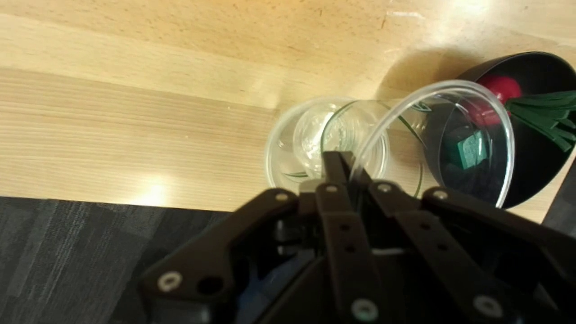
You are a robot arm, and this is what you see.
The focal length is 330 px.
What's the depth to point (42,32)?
11.3 inches.
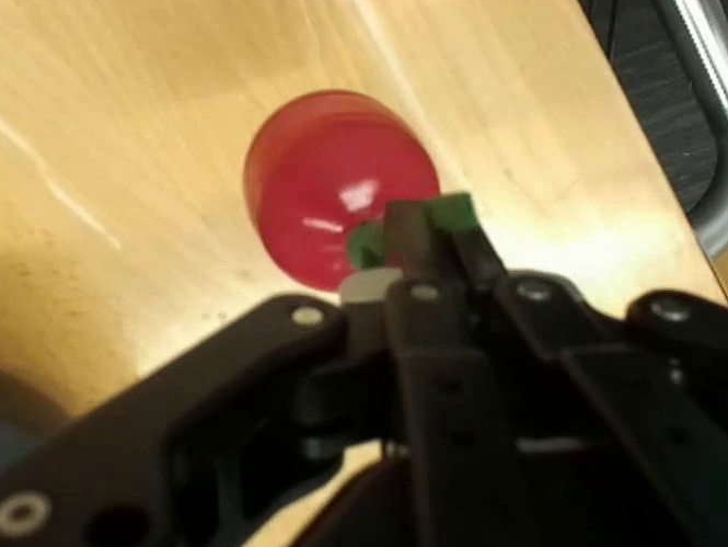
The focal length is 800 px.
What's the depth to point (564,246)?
13.2 inches.
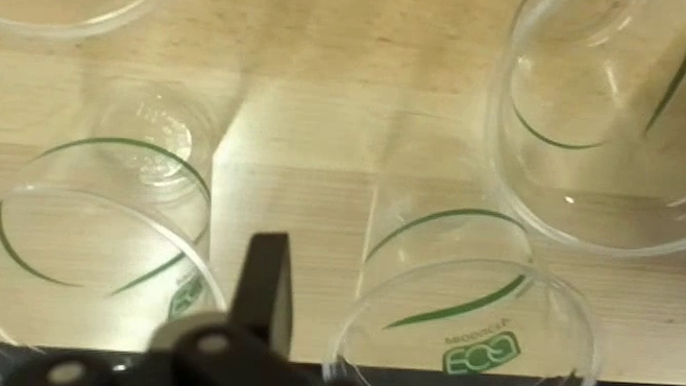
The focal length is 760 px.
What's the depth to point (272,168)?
13.1 inches.
